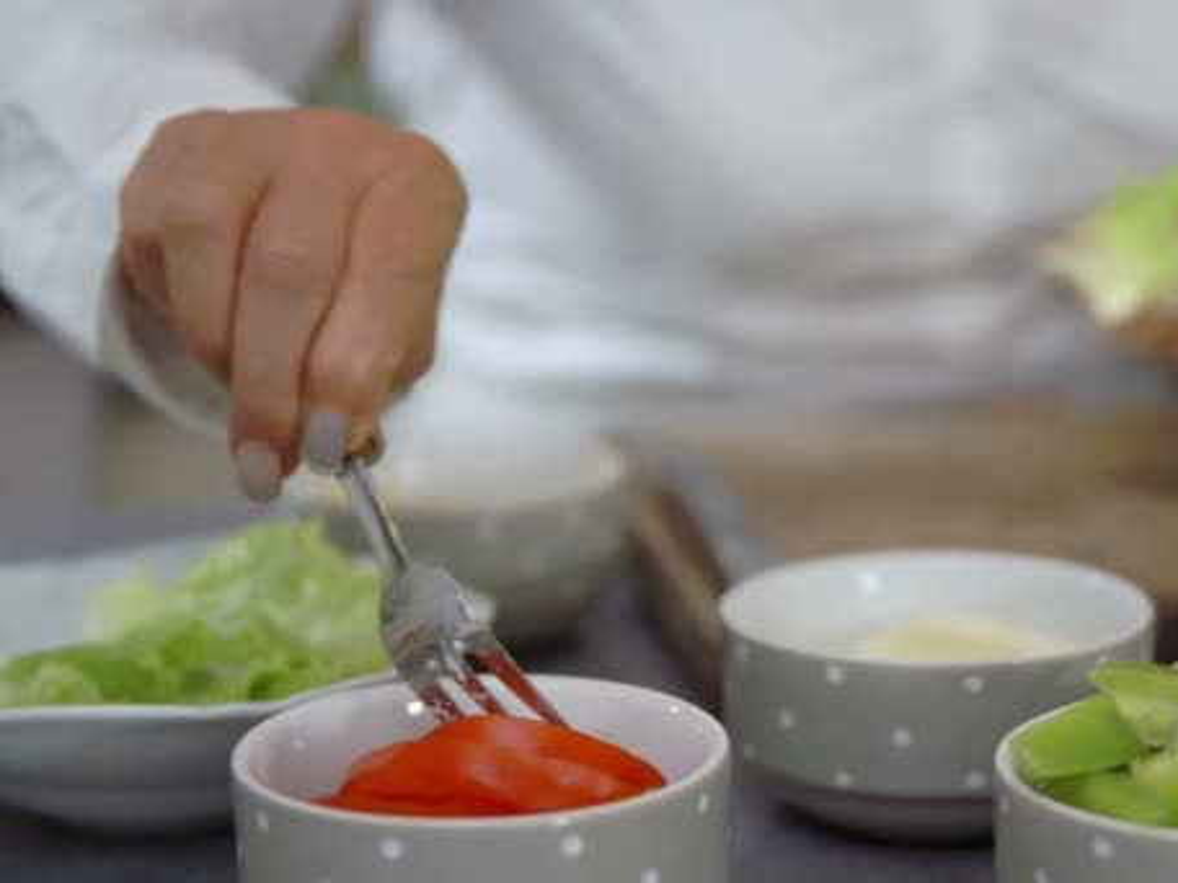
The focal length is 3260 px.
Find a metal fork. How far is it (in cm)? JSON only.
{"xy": [435, 623], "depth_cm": 80.4}
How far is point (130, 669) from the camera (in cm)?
83.5
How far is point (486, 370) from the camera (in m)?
1.382
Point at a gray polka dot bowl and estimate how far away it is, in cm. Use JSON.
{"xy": [908, 706], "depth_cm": 81.3}
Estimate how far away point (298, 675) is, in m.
0.833
